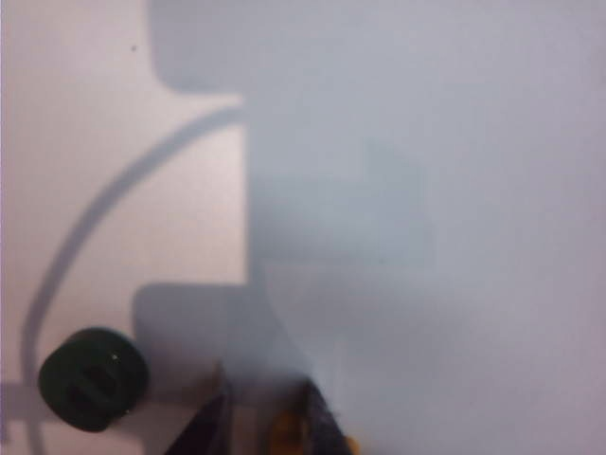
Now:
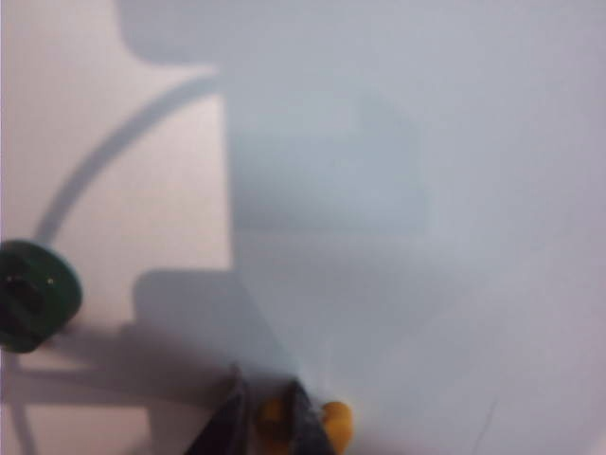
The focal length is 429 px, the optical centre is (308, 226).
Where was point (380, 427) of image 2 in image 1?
out of view
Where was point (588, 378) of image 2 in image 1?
out of view
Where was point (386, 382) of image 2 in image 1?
out of view
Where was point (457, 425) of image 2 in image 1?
out of view
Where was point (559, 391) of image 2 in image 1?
out of view
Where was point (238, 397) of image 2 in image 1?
on the gripper
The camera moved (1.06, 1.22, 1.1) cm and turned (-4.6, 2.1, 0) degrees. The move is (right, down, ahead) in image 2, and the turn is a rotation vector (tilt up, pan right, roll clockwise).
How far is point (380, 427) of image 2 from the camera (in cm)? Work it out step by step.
Same point in image 1: out of view, so can't triangulate
Depth ≈ 10.5 cm
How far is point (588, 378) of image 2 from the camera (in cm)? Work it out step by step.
Same point in image 1: out of view, so can't triangulate
Depth ≈ 10.0 cm
